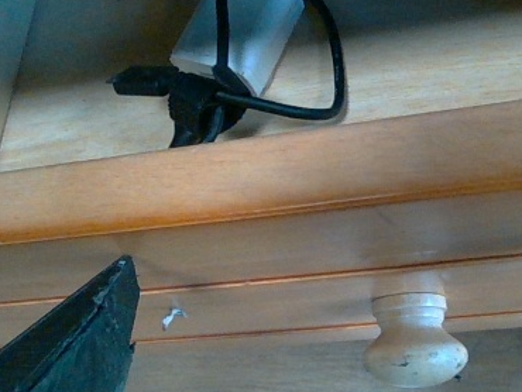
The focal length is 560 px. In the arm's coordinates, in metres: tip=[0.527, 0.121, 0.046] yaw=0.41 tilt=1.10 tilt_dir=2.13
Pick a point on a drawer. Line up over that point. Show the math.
Drawer: pixel (282, 178)
Going straight down, the gripper lands at: (356, 269)
Offset right in the picture ~ -0.007 m
Offset up in the picture ~ 0.007 m
Picture right, in the arm's axes = (cos(yaw), sin(yaw)) = (cos(0.41), sin(0.41)) = (0.917, 0.399)
Picture up, in the arm's axes = (-sin(yaw), cos(yaw)) = (-0.399, 0.917)
Move = offset right * picture right + offset up * picture up = -0.007 * (0.917, 0.399) + 0.007 * (-0.399, 0.917) = (-0.009, 0.004) m
Target = tip + move = (0.527, 0.121) + (-0.009, 0.004) = (0.518, 0.125) m
Distance to move = sqrt((-0.009)**2 + 0.004**2) = 0.010 m
Lined up before the move (within 0.02 m)? 0.010 < 0.02, so yes
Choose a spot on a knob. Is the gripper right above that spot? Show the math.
Knob: pixel (414, 339)
Going straight down, the gripper lands at: (356, 269)
Offset right in the picture ~ 0.007 m
Offset up in the picture ~ -0.005 m
Picture right, in the arm's axes = (cos(yaw), sin(yaw)) = (cos(0.41), sin(0.41)) = (0.917, 0.399)
Picture up, in the arm's axes = (-sin(yaw), cos(yaw)) = (-0.399, 0.917)
Move = offset right * picture right + offset up * picture up = 0.007 * (0.917, 0.399) + (-0.005) * (-0.399, 0.917) = (0.008, -0.002) m
Target = tip + move = (0.527, 0.121) + (0.008, -0.002) = (0.535, 0.119) m
Distance to move = sqrt(0.008**2 + (-0.002)**2) = 0.008 m
Lined up (within 0.02 m)? 0.008 < 0.02, so yes
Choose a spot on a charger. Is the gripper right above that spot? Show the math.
Charger: pixel (239, 38)
Going straight down, the gripper lands at: (356, 269)
Offset right in the picture ~ -0.052 m
Offset up in the picture ~ 0.110 m
Picture right, in the arm's axes = (cos(yaw), sin(yaw)) = (cos(0.41), sin(0.41)) = (0.917, 0.399)
Picture up, in the arm's axes = (-sin(yaw), cos(yaw)) = (-0.399, 0.917)
Move = offset right * picture right + offset up * picture up = -0.052 * (0.917, 0.399) + 0.110 * (-0.399, 0.917) = (-0.092, 0.080) m
Target = tip + move = (0.527, 0.121) + (-0.092, 0.080) = (0.435, 0.201) m
Distance to move = sqrt((-0.092)**2 + 0.080**2) = 0.122 m
Lined up (within 0.02 m)? 0.122 >= 0.02, so no
